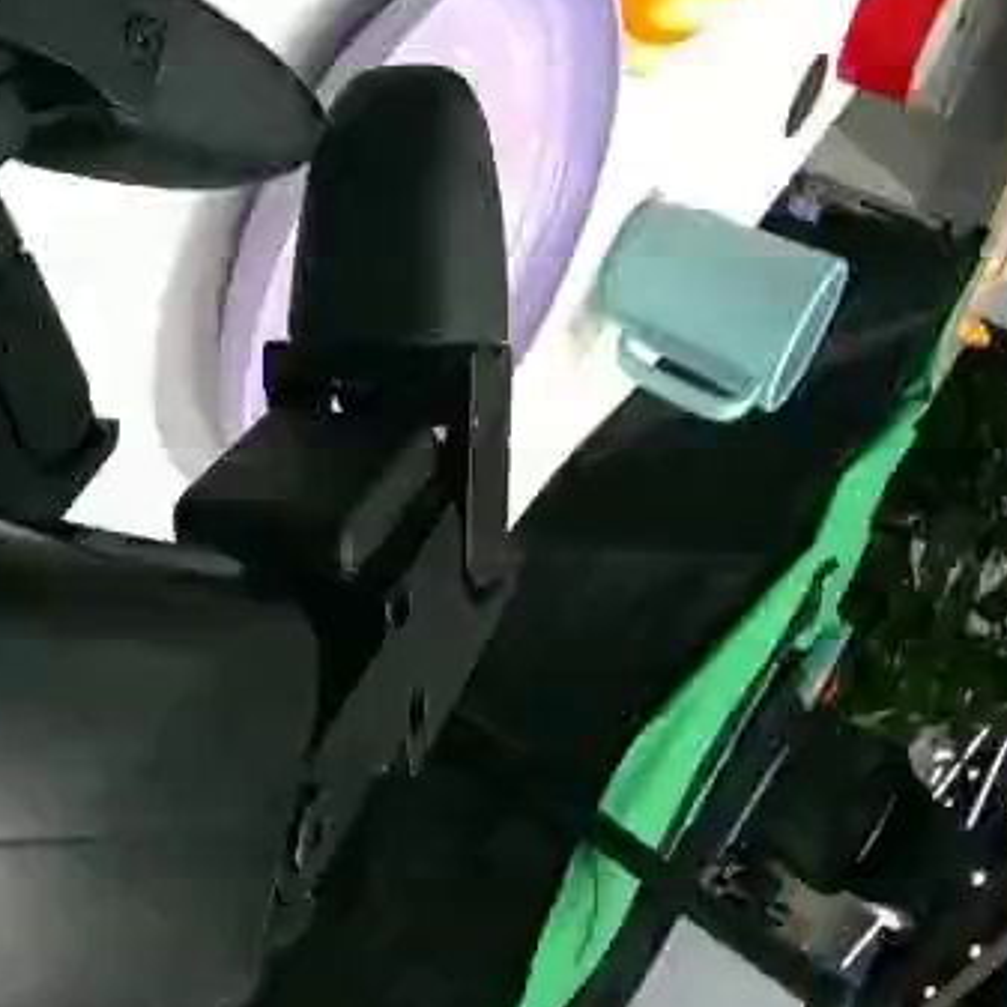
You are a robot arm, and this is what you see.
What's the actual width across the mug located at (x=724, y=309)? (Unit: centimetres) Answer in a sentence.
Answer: The span of the mug located at (x=724, y=309) from edge to edge is 11.0 centimetres.
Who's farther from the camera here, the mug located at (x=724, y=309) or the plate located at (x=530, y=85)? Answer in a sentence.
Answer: Of the mug located at (x=724, y=309) and the plate located at (x=530, y=85), the more remote from the camera is the mug.
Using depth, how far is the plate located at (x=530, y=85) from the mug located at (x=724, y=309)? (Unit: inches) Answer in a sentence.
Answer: The distance separating the plate located at (x=530, y=85) and the mug located at (x=724, y=309) is roughly 7.5 inches.
